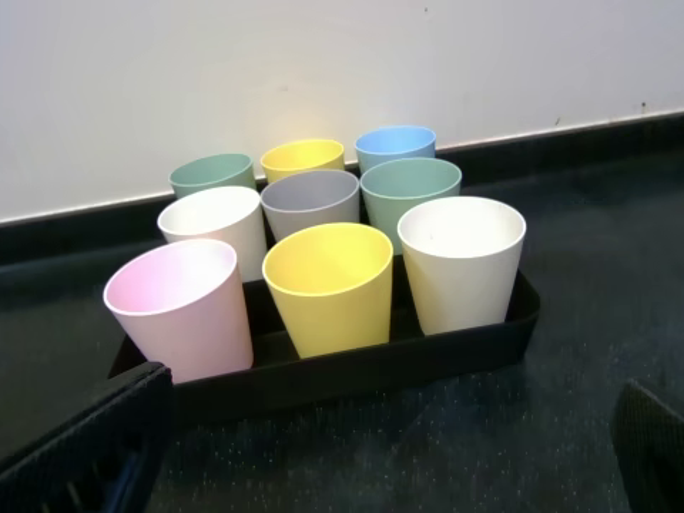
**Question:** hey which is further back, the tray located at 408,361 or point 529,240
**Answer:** Between the tray located at 408,361 and point 529,240, the greater distance from the camera belongs to point 529,240.

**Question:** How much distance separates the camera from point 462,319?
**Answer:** Point 462,319 sits 29.0 cm from the camera.

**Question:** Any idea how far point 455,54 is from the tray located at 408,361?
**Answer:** Measured point to point, point 455,54 and the tray located at 408,361 are 34.7 cm apart.

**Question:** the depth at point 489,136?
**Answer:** From the viewpoint of this photo, point 489,136 is 52.5 cm away.

